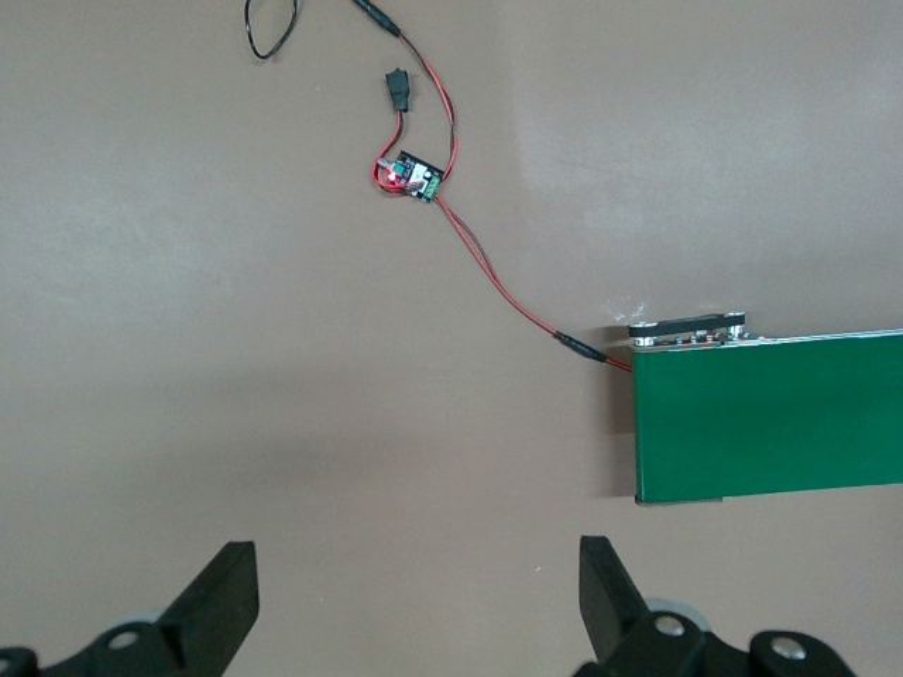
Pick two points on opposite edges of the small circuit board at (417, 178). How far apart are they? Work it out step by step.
Real size: about 5.1 cm
Edge pixels: (392, 166), (438, 188)
Size in pixels = sqrt((438 - 392)^2 + (188 - 166)^2) = 51 px
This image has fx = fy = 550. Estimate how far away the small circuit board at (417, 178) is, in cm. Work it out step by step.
Depth = focal length * real size / size in pixels = 550 * 5.1 / 51 = 55.0 cm
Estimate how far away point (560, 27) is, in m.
0.532
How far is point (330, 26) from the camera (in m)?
0.534
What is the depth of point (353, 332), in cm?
58.0
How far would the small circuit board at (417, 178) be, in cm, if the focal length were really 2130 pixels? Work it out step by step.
Depth = focal length * real size / size in pixels = 2130 * 5.1 / 51 = 213.0 cm
